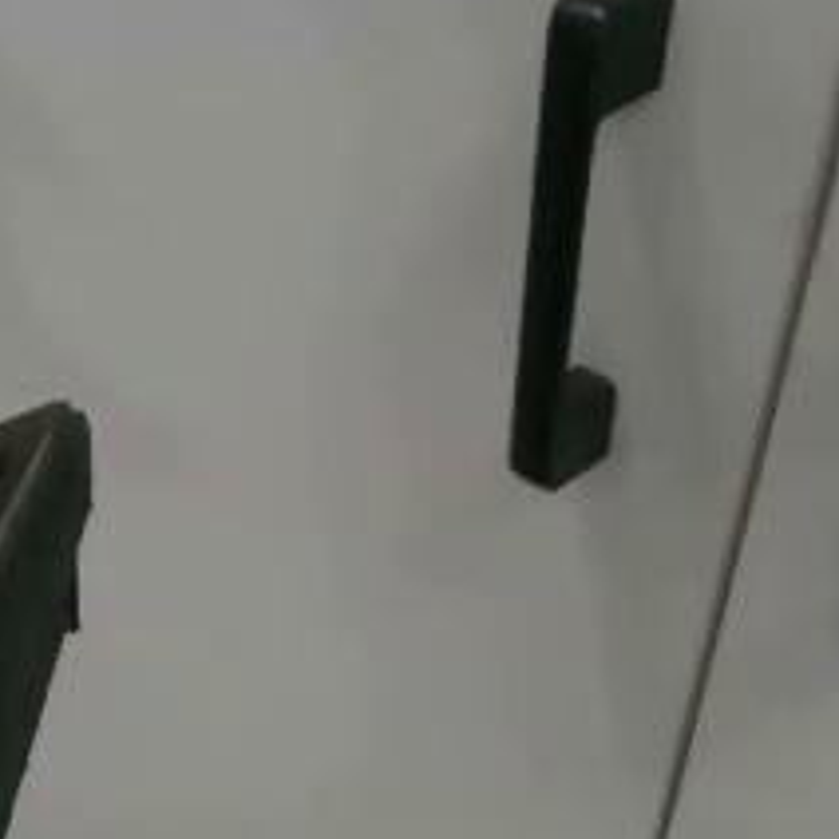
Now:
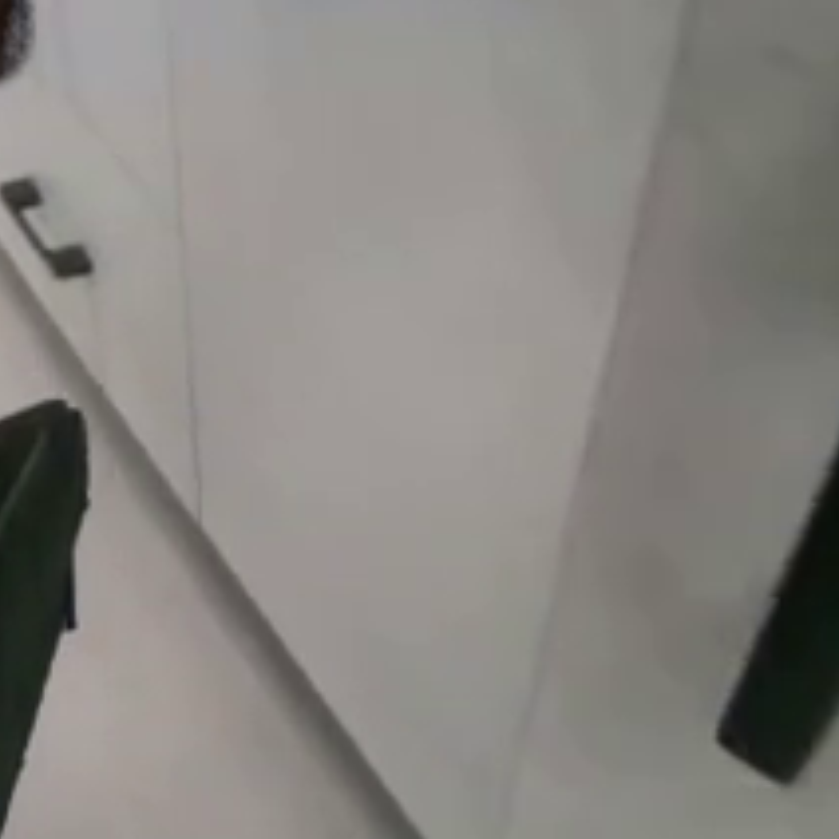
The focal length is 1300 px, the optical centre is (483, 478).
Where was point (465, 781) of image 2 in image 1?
out of view
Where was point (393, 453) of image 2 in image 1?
[187, 779]
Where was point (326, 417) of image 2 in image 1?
[108, 748]
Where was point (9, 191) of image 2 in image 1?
out of view
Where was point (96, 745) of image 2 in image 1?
out of view
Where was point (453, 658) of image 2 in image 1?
out of view
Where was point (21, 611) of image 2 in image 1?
on the gripper
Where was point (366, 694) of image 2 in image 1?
out of view
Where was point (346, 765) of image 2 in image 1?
out of view
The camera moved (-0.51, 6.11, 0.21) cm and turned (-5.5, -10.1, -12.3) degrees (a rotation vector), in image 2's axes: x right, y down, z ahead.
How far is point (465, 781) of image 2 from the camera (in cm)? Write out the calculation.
Same point in image 1: out of view, so can't triangulate
Depth ≈ 59.3 cm
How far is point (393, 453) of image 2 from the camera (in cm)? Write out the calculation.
Same point in image 1: (187, 779)
Lens distortion: small
Without the rotation = (187, 779) rotated by (5.5, 10.1, 12.3) degrees = (381, 602)
Parallax in y = 602 - 453 = 149 px
Pixels from centre = 602 - 478 = 124 px
Depth = (focal length * move down - pixels from centre * move ahead) / parallax = (1300 * 6.11 - 124 * 0.21) / 149 = (7943 - 26.04) / 149 = 7916.96 / 149 = 53.1 cm
